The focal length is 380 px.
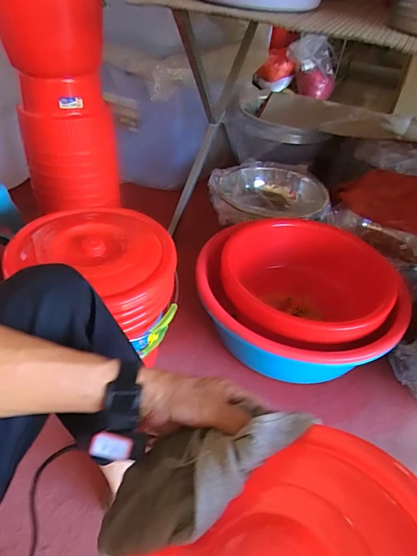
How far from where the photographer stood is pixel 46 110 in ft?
3.429

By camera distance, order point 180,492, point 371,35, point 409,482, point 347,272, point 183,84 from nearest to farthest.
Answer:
point 409,482 → point 180,492 → point 371,35 → point 347,272 → point 183,84

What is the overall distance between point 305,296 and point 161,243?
1.801ft

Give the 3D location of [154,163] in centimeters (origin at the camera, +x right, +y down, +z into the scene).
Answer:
(-21.6, -45.8, 153.3)

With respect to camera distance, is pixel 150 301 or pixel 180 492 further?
pixel 150 301

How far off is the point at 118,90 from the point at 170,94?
24.1cm

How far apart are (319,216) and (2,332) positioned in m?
1.061

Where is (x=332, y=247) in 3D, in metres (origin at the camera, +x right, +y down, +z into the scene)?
(0.347, -0.084, 1.067)

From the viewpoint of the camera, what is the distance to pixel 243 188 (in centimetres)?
142.8

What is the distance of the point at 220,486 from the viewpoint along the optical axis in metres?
0.341

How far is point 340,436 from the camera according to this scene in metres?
0.359

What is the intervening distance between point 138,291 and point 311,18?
0.563 meters

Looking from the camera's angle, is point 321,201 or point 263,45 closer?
point 321,201

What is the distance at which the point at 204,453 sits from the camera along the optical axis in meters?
0.357

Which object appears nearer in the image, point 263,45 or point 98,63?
point 98,63

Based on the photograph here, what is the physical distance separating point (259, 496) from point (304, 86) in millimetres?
2710

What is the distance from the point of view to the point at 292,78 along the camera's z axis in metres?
2.553

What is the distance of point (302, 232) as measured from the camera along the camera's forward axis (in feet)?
3.595

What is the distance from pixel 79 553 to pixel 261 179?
49.37 inches

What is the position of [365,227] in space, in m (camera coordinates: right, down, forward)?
(0.532, -0.172, 1.298)

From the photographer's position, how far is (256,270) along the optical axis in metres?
1.129

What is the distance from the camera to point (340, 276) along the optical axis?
3.486 ft

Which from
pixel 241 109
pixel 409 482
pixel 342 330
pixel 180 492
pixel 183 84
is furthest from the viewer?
pixel 241 109
